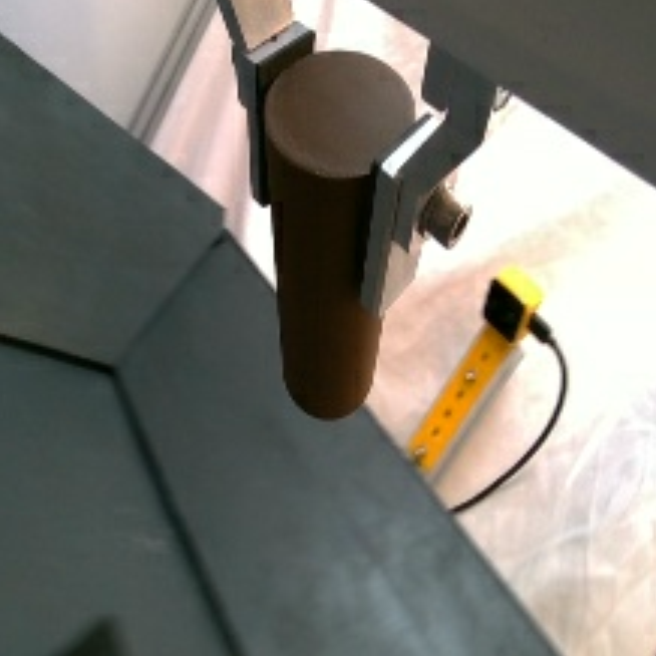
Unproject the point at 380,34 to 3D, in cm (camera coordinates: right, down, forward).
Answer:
(8.2, -34.6, 74.3)

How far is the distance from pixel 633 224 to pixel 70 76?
3.085ft

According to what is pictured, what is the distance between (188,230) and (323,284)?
1.618 feet

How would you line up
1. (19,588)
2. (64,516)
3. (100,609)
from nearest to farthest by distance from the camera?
(19,588) < (100,609) < (64,516)

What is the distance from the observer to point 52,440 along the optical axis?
369 mm

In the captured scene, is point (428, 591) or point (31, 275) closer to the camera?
point (428, 591)

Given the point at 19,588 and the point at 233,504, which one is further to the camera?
the point at 233,504

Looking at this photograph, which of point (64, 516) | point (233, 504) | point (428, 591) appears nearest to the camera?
point (64, 516)

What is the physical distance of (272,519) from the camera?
411 millimetres

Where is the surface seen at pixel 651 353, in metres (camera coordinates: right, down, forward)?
(0.294, 0.017, 0.445)

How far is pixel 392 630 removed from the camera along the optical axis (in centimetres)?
36.7

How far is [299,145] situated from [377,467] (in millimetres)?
357

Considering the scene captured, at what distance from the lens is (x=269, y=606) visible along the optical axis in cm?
36.8

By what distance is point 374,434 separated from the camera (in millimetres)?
474

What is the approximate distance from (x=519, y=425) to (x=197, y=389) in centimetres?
34.5

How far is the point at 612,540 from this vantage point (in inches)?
15.37

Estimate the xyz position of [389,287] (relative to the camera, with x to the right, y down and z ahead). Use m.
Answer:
(0.017, -0.009, 0.133)

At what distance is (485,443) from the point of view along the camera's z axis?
53.5 centimetres

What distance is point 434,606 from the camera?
1.250 feet

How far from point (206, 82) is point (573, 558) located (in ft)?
2.766

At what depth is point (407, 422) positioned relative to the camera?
0.566m

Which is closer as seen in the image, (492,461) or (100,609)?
(100,609)

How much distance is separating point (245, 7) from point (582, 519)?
0.418 meters
